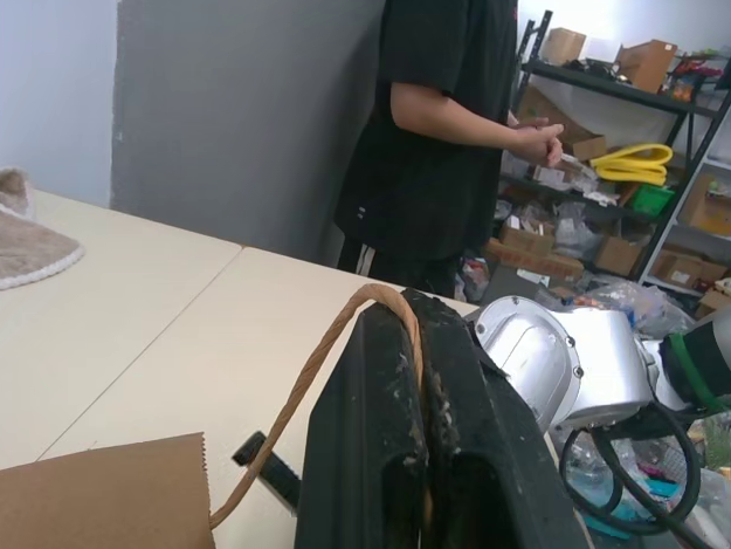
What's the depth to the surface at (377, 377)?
6.5 centimeters
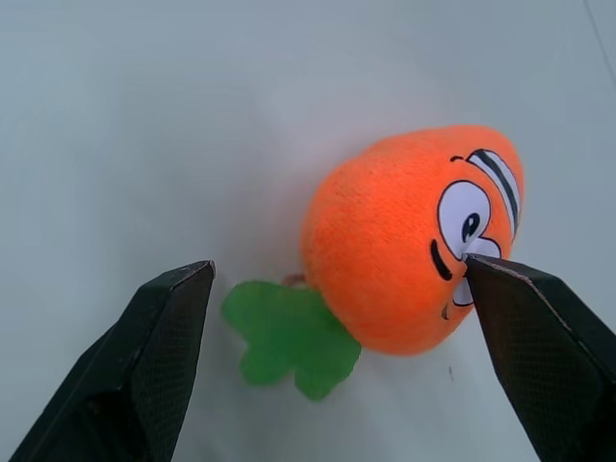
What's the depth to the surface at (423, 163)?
10.2 centimeters
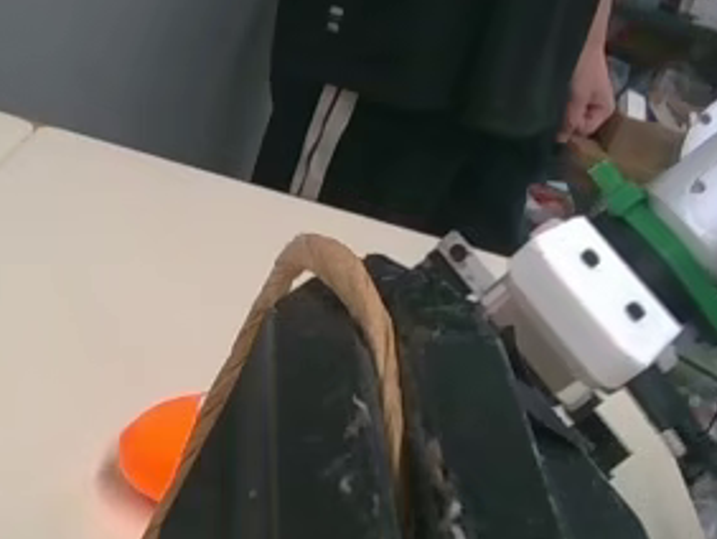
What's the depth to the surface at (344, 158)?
96.5 centimeters
